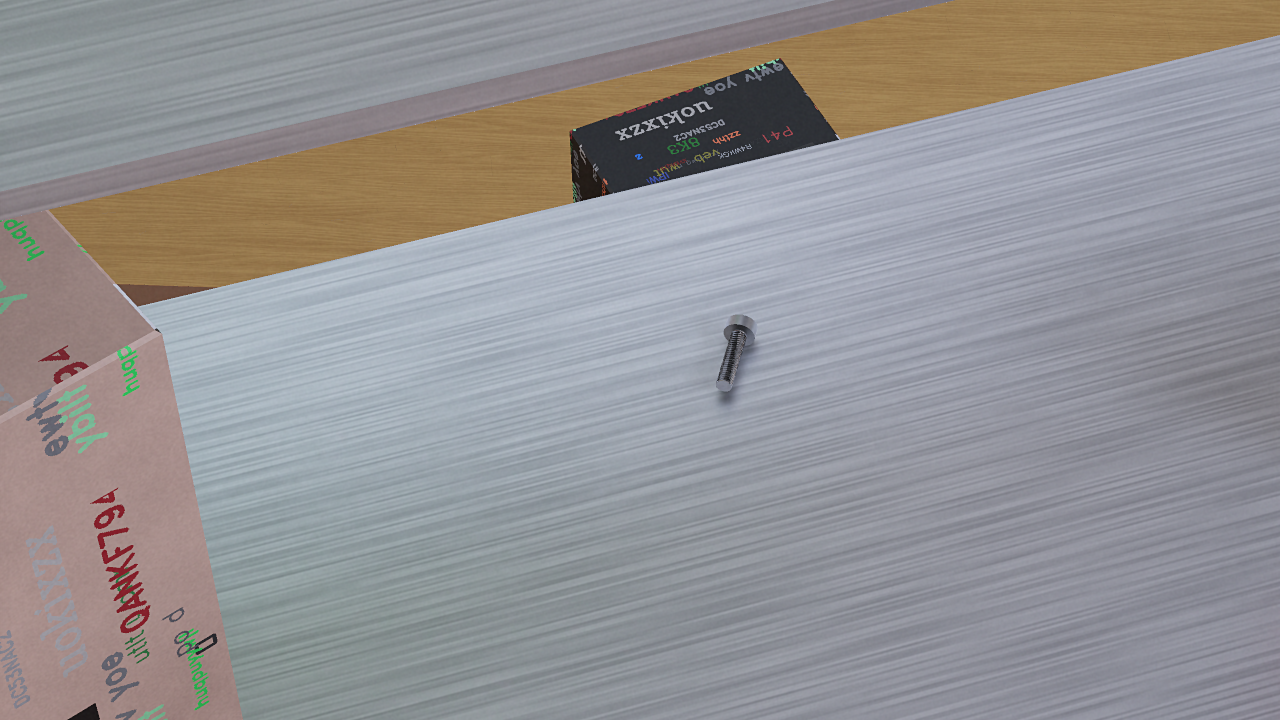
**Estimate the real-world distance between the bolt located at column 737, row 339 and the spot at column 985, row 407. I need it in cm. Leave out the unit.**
6

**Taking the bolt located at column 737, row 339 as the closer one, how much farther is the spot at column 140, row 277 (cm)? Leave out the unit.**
153

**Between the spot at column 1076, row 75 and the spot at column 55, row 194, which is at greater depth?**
spot at column 1076, row 75

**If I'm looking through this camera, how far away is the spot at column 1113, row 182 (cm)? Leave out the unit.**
77

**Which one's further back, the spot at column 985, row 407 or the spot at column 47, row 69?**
spot at column 985, row 407

